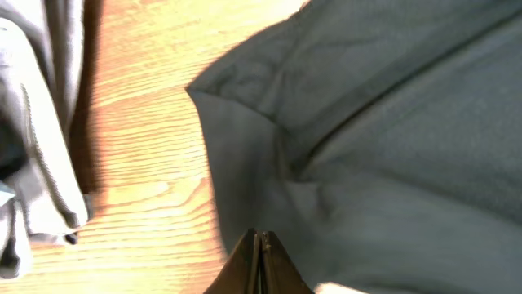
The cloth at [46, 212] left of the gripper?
yes

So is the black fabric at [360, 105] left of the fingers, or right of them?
The side of the gripper that the black fabric at [360, 105] is on is the right.

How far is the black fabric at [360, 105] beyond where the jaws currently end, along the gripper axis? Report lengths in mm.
Measured along the approach axis, the fingertips are short of the black fabric at [360, 105] by 147 mm.

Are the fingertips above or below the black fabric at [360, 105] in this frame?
In the frame, the fingertips are below the black fabric at [360, 105].

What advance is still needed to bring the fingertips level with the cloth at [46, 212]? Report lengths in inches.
To be level with the cloth at [46, 212], the gripper must still advance 4.1 in.

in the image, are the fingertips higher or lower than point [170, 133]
In the image, the fingertips appear lower than point [170, 133].

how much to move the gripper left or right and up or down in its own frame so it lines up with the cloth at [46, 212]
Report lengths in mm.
To center the cloth at [46, 212] on the tool axis, the gripper moves 183 mm to the left and 75 mm down.

